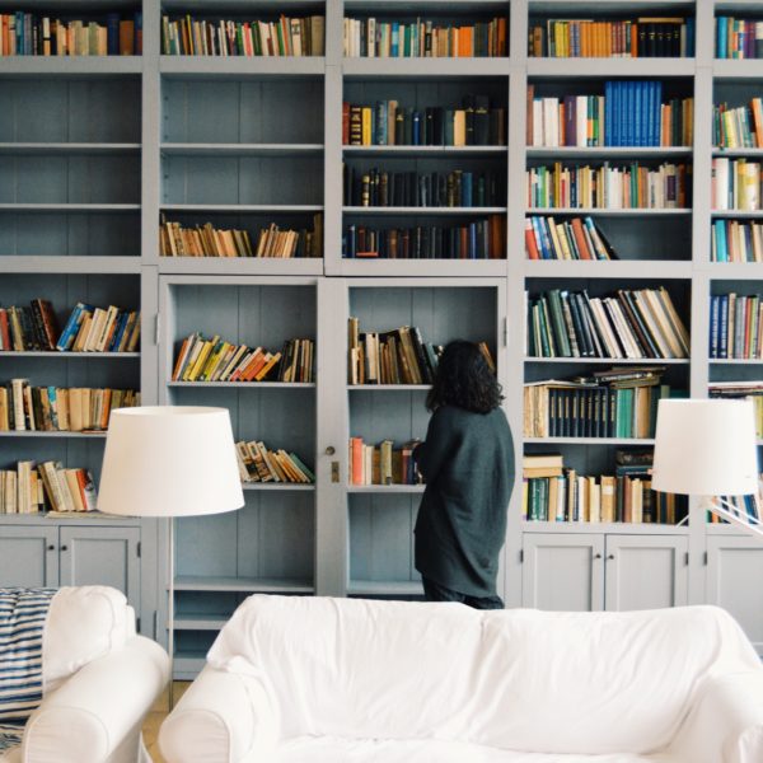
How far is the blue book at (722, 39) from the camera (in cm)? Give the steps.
Edges: (721, 16), (721, 58)
Physical size ~ 19.8 cm
Size in pixels = 58 - 16 = 42 px
Focal length ~ 900 px
Distance from the camera = focal length * physical size / size in pixels = 900 * 19.8 / 42 = 424.3 cm
